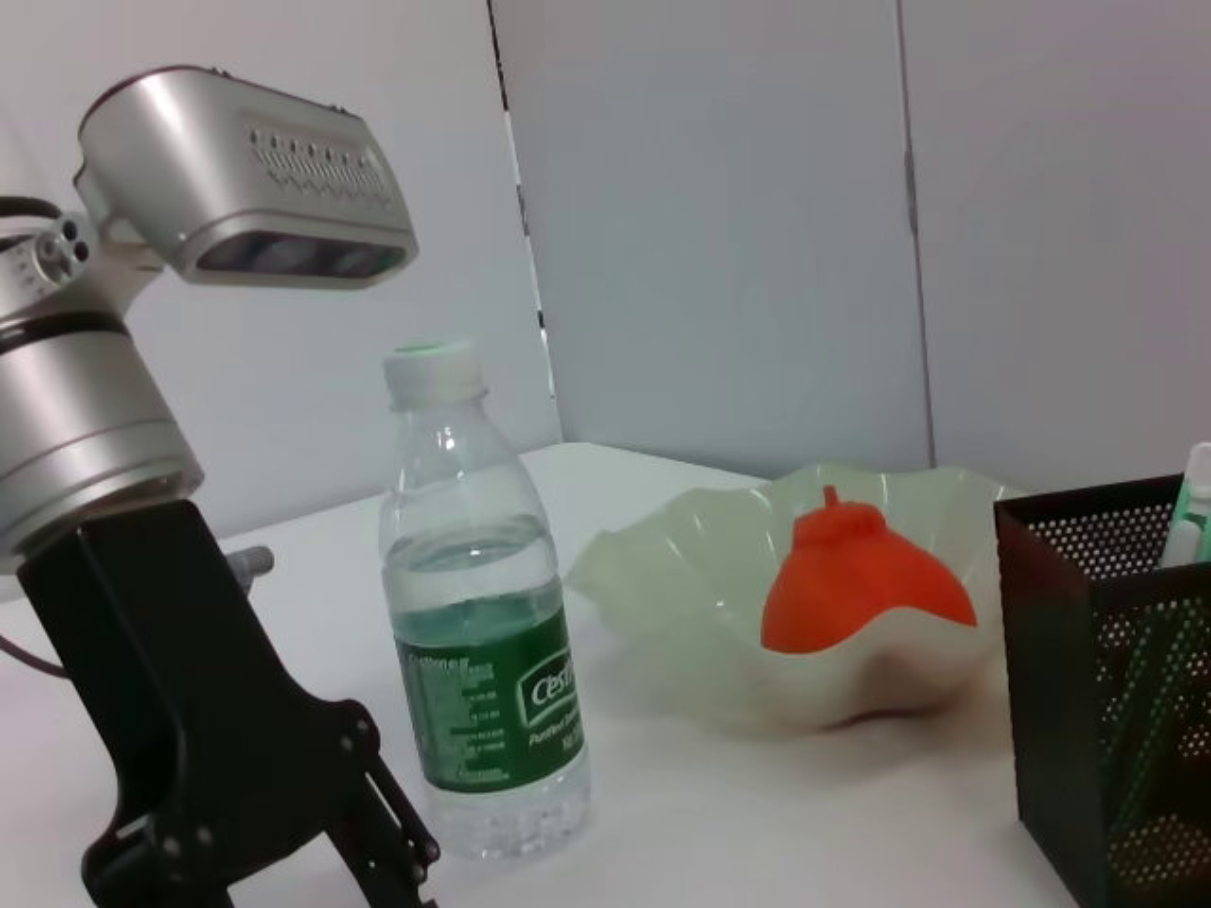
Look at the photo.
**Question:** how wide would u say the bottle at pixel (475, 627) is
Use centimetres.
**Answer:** 5.8 cm

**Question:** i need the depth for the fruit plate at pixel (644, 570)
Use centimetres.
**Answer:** 56.0 cm

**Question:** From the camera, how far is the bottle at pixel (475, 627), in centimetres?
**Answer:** 37.9 cm

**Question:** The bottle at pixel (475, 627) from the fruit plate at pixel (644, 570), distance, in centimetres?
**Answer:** 19.1 cm

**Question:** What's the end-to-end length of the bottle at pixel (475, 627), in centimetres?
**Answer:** 17.6 cm

